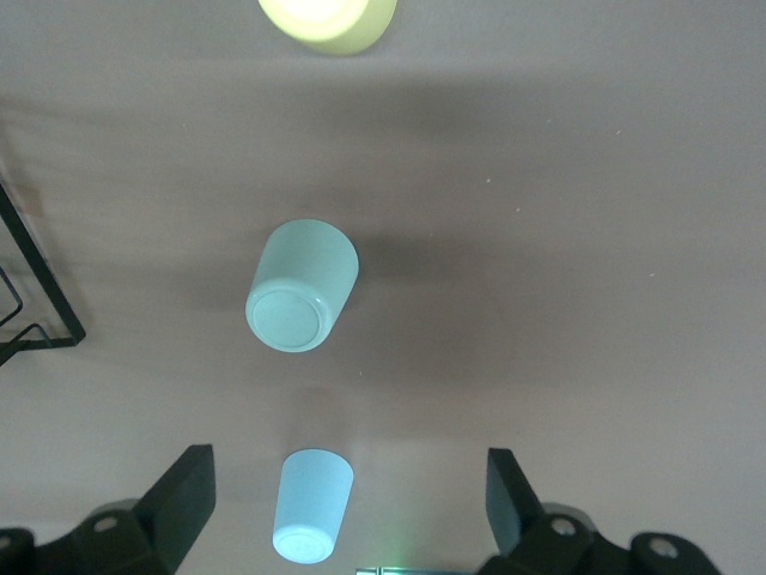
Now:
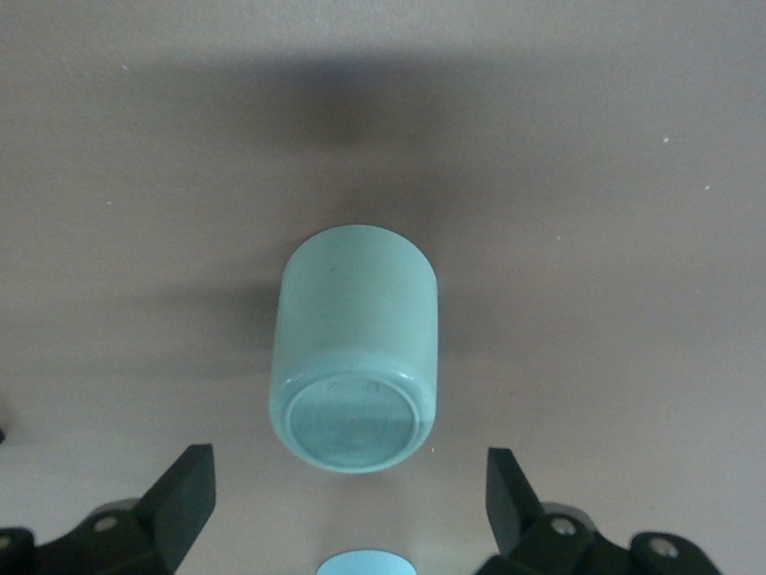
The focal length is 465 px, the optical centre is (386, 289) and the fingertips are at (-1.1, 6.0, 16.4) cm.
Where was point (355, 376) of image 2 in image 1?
[289, 294]
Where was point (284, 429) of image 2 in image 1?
[251, 321]
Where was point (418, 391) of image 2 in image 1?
[324, 311]
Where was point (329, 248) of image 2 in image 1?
[292, 231]
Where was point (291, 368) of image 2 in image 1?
[257, 289]
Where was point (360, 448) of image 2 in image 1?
[291, 335]
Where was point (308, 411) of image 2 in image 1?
[264, 312]
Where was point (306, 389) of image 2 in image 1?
[263, 298]
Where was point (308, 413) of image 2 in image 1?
[264, 313]
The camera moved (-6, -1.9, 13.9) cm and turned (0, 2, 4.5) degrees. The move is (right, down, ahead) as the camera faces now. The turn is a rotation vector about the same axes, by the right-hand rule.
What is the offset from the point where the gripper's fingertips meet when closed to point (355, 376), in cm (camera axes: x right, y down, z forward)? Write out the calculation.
Same point in image 1: (289, 294)
Lens distortion: small
Without the rotation = (289, 294) rotated by (0, -2, -4.5) degrees = (273, 302)
Shift in x = 273 - 355 = -82 px
Pixels from centre = 273 - 386 = -113 px
Depth = (focal length · move right - pixels from centre · move ahead) / shift = (465 · (-6) - (-113) · 13.9) / (-82) = (-2790 - (-1570.7)) / (-82) = -1219.3 / (-82) = 14.9 cm
Right of the camera = (x - centre x) · depth / focal length = (355 - 386) · 14.9 / 465 = -1.0 cm
Down from the camera = (y - centre y) · depth / focal length = (376 - 289) · 14.9 / 465 = 2.8 cm
From the fingertips = (right, down, depth) - fingertips = (-1.0, 2.8, 14.9) - (-1.1, 6.0, 16.4) = (0.1, -3.2, -1.5) cm
Would the fingertips close on that exact spot? no
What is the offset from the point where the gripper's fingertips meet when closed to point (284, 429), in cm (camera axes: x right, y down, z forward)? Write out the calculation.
Same point in image 1: (251, 321)
Lens distortion: small
Without the rotation = (251, 321) rotated by (0, -2, -4.5) degrees = (236, 333)
Shift in y = 333 - 429 = -96 px
Pixels from centre = 333 - 289 = 44 px
Depth = (focal length · move down - pixels from centre · move ahead) / shift = (465 · (-1.9) - 44 · 13.9) / (-96) = (-883.5 - 611.6) / (-96) = -1495.1 / (-96) = 15.6 cm
Right of the camera = (x - centre x) · depth / focal length = (284 - 386) · 15.6 / 465 = -3.4 cm
Down from the camera = (y - centre y) · depth / focal length = (429 - 289) · 15.6 / 465 = 4.7 cm
From the fingertips = (right, down, depth) - fingertips = (-3.4, 4.7, 15.6) - (-1.1, 6.0, 16.4) = (-2.3, -1.3, -0.8) cm
Would the fingertips close on that exact spot? maybe
